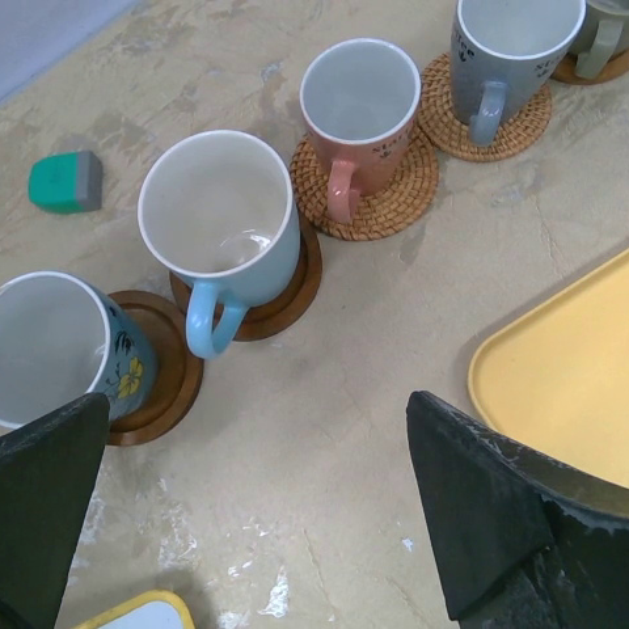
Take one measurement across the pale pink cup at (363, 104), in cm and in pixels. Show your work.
Real span ≈ 9.2 cm
Endpoints: (347, 40), (384, 186)
Span in pixels = √((384 − 347)² + (186 − 40)²) = 151 px
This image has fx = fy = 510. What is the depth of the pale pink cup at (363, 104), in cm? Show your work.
Depth = focal length × real span / span in pixels = 510 × 9.2 / 151 = 31.1 cm
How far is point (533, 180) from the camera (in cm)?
35.7
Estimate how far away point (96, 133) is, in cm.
41.9
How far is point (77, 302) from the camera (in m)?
0.287
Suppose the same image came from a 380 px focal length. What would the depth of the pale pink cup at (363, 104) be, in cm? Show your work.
Depth = focal length × real span / span in pixels = 380 × 9.2 / 151 = 23.2 cm
